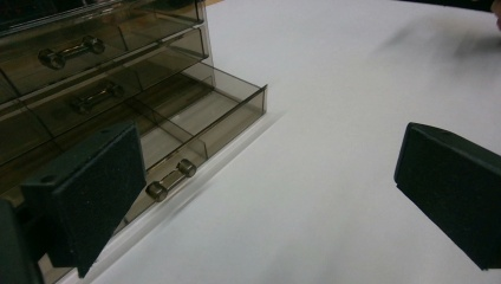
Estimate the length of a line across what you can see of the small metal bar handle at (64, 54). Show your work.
Real size: about 3.7 cm
Opposite edges: (42, 62), (102, 43)
Size in the image = sqrt((102 - 42)^2 + (62 - 43)^2) = 63 px
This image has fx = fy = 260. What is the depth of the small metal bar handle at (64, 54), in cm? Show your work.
Depth = focal length * real size / size in the image = 260 * 3.7 / 63 = 15.3 cm
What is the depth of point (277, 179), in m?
0.189
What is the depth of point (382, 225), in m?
0.157
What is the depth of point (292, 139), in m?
0.221
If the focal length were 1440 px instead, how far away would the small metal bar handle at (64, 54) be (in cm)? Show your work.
Depth = focal length * real size / size in the image = 1440 * 3.7 / 63 = 84.6 cm
